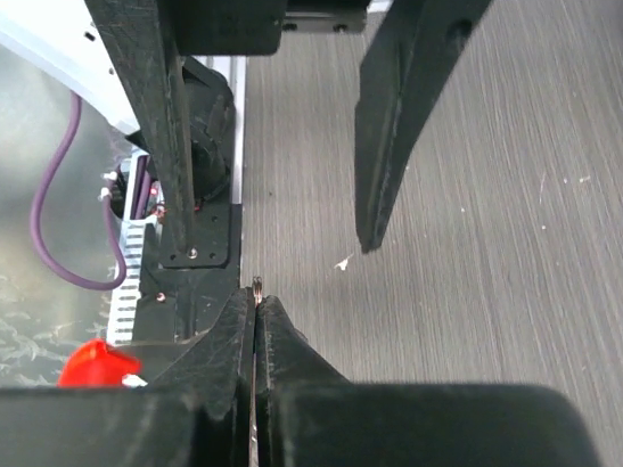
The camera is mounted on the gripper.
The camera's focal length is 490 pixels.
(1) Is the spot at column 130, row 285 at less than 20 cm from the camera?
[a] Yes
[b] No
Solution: b
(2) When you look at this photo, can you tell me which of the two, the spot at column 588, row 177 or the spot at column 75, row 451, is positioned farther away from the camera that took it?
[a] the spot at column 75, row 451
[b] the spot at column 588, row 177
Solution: b
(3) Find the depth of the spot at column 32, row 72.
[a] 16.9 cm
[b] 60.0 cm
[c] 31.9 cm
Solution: b
